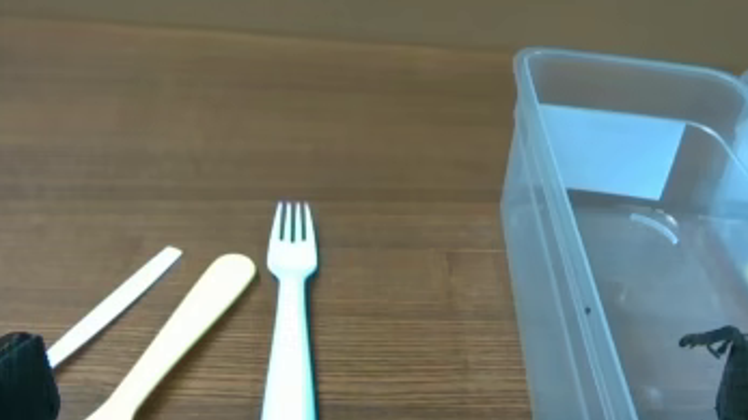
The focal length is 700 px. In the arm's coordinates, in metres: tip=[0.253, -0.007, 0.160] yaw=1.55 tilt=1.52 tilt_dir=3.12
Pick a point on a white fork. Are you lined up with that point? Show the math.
White fork: at (289, 388)
Going straight down, the gripper lands: below the image
Error right in the image ≈ -0.022 m
Error up in the image ≈ 0.134 m
Image right, in the arm's axes = (cos(yaw), sin(yaw)) = (cos(1.55), sin(1.55)) = (0.021, 1.000)
Image up, in the arm's axes = (-sin(yaw), cos(yaw)) = (-1.000, 0.021)
Move = error right × image right + error up × image up = -0.022 × (0.021, 1.000) + 0.134 × (-1.000, 0.021) = (-0.134, -0.019) m
Goal = tip + move = (0.253, -0.007) + (-0.134, -0.019) = (0.119, -0.026) m
Length of the move = √((-0.134)² + (-0.019)²) = 0.135 m
Lined up (within 0.02 m)? 0.135 ≥ 0.02, so no
